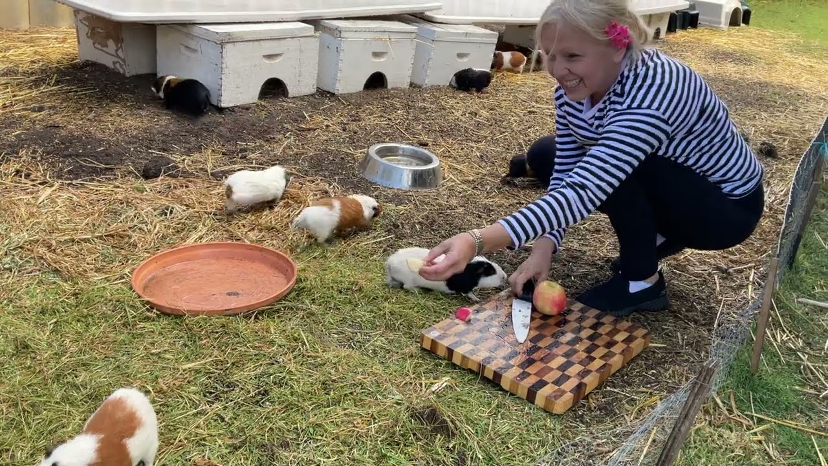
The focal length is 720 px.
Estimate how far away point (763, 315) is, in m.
2.26
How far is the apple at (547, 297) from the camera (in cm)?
263.1
